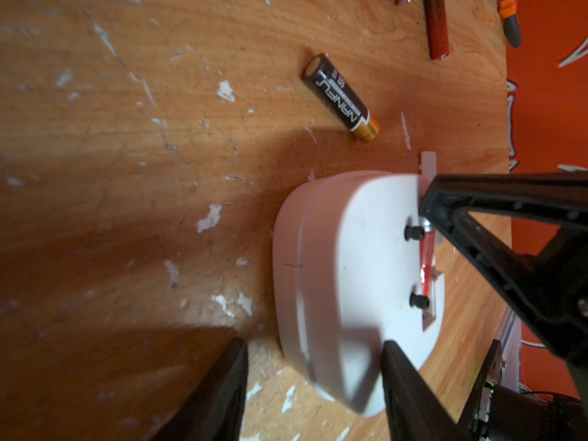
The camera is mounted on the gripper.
how much distance between gripper fingers and the black-and-gold AA battery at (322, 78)
I need it in centimetres. Digits only. Answer: 10.8
